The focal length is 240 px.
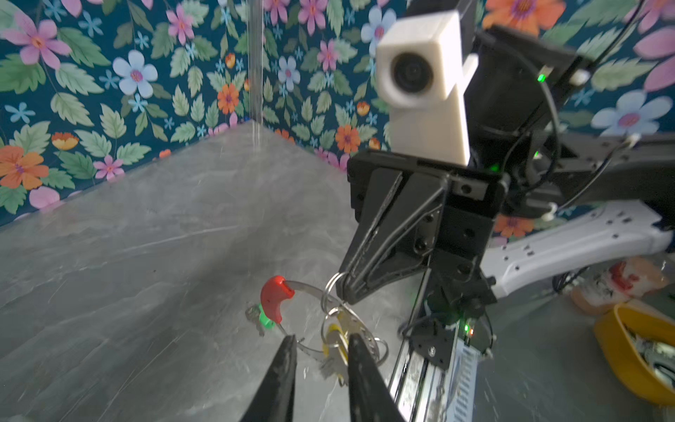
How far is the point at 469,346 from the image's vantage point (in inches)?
17.22

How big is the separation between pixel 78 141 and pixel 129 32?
23.8 centimetres

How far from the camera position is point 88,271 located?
16.19 inches

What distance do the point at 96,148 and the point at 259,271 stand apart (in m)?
0.454

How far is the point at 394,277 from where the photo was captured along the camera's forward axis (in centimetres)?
14.7

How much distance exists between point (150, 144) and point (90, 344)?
459 mm

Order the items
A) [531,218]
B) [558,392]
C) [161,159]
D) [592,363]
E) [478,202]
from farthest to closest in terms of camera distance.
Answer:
[161,159]
[592,363]
[558,392]
[531,218]
[478,202]

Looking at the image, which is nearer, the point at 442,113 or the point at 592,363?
the point at 442,113

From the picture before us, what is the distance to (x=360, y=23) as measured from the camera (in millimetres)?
570

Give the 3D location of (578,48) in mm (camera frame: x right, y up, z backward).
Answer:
(445, 269, -412)

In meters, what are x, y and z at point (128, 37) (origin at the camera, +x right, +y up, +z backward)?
(-0.404, 0.343, -0.488)

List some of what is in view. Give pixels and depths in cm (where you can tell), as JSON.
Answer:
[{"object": "green-tagged key", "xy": [265, 321]}, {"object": "grey table", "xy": [146, 255], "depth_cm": 45.1}, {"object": "yellow-tagged key", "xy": [333, 334]}]

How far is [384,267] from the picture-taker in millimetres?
148

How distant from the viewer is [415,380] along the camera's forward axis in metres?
0.393

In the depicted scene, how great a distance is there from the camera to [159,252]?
18.04 inches

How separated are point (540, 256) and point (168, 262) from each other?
62.1 centimetres

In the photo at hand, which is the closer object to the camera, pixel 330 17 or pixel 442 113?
pixel 442 113

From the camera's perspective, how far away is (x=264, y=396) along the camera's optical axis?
65 mm
